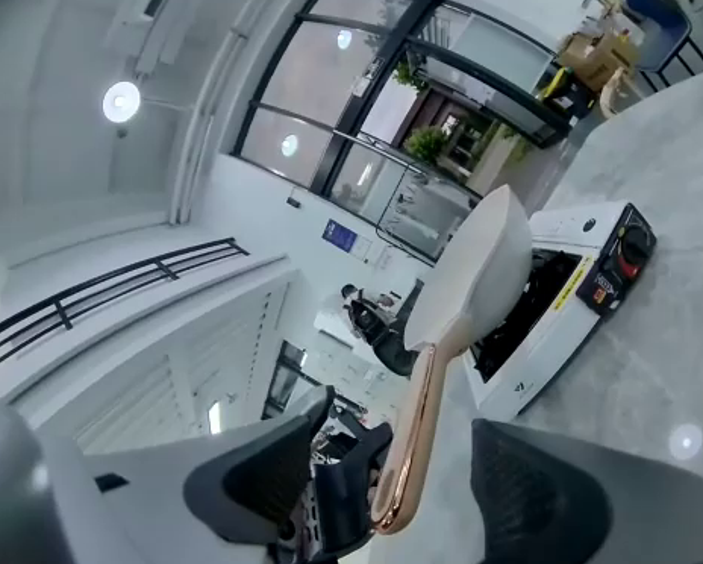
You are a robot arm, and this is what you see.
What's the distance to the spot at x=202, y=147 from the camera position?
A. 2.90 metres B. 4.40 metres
A. 2.90 metres
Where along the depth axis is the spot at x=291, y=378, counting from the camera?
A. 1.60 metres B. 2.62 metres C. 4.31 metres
C. 4.31 metres
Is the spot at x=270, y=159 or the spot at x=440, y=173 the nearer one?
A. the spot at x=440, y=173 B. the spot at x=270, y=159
A. the spot at x=440, y=173
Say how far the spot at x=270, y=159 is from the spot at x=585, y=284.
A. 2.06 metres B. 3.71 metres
B. 3.71 metres
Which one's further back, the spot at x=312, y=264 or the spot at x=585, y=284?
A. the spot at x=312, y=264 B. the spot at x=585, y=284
A. the spot at x=312, y=264
